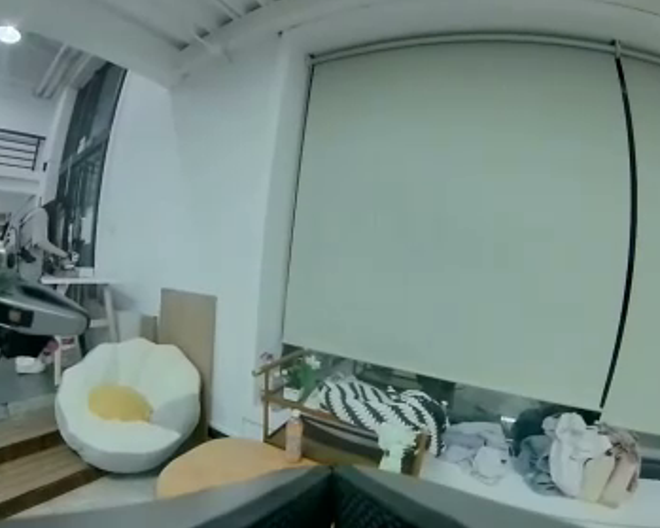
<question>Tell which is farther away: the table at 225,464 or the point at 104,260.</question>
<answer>point at 104,260</answer>
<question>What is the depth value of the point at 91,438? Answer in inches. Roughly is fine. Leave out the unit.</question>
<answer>42</answer>
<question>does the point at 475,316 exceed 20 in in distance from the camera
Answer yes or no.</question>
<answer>yes</answer>
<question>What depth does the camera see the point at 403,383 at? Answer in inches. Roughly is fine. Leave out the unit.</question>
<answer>65</answer>
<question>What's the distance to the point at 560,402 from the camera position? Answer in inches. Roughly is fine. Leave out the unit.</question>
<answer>39</answer>
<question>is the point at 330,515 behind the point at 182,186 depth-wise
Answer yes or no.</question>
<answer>no</answer>
